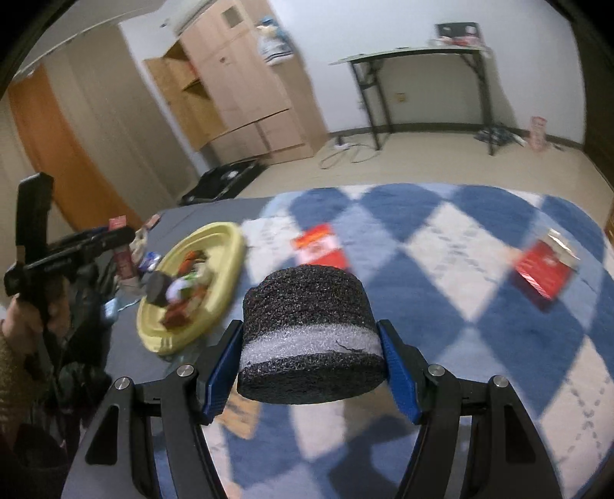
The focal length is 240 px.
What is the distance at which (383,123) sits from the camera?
1.696 metres

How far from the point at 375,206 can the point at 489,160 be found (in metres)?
1.392

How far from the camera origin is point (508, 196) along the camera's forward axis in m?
0.227

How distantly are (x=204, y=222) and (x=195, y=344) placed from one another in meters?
0.380

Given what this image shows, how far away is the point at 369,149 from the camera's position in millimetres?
1600

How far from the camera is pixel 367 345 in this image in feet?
0.288

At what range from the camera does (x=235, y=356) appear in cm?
9.4

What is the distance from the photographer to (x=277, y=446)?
20.1 cm

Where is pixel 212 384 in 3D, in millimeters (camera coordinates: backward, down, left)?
(-71, 43, 34)

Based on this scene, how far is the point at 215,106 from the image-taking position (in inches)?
66.06

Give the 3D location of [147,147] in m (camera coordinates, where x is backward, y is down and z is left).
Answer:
(-1.668, -1.102, 1.550)

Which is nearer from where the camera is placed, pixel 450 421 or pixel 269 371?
pixel 450 421

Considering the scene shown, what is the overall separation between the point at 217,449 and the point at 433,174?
4.873 feet

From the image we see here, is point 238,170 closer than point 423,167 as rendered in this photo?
No

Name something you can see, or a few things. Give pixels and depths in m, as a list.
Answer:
- black foam roll (311, 329): 0.086 m

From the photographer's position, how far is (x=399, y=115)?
1.586 metres

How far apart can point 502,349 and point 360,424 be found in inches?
5.97

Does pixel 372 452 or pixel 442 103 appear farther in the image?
pixel 442 103
